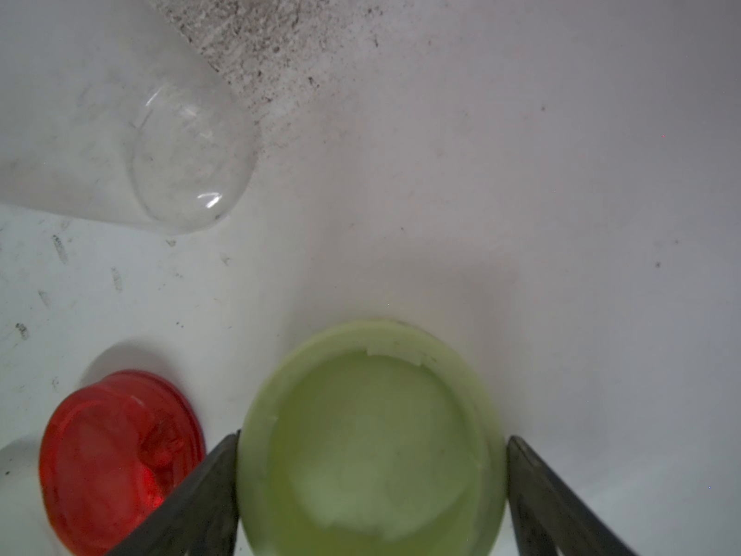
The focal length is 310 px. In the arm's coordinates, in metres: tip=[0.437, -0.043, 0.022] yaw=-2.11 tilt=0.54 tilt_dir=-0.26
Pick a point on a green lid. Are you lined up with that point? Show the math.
Green lid: pixel (372, 452)
Going straight down, the gripper lands at: (377, 448)
Error right in the image ≈ -0.001 m
Error up in the image ≈ -0.002 m
Image right, in the arm's axes = (cos(yaw), sin(yaw)) = (cos(-2.11), sin(-2.11)) = (-0.513, -0.858)
Image up, in the arm's axes = (-sin(yaw), cos(yaw)) = (0.858, -0.513)
Move = error right · image right + error up · image up = -0.001 · (-0.513, -0.858) + (-0.002) · (0.858, -0.513) = (-0.001, 0.002) m
Target = tip + move = (0.437, -0.043) + (-0.001, 0.002) = (0.436, -0.041) m
Distance to move = √((-0.001)² + 0.002²) = 0.002 m
Lined up (within 0.02 m)? 0.002 < 0.02, so yes
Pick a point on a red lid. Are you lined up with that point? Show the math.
Red lid: pixel (122, 446)
Going straight down, the gripper lands at: (377, 448)
Error right in the image ≈ -0.095 m
Error up in the image ≈ -0.008 m
Image right, in the arm's axes = (cos(yaw), sin(yaw)) = (cos(-2.11), sin(-2.11)) = (-0.513, -0.858)
Image up, in the arm's axes = (-sin(yaw), cos(yaw)) = (0.858, -0.513)
Move = error right · image right + error up · image up = -0.095 · (-0.513, -0.858) + (-0.008) · (0.858, -0.513) = (0.042, 0.086) m
Target = tip + move = (0.437, -0.043) + (0.042, 0.086) = (0.479, 0.043) m
Distance to move = √(0.042² + 0.086²) = 0.096 m
Lined up (within 0.02 m)? 0.096 ≥ 0.02, so no
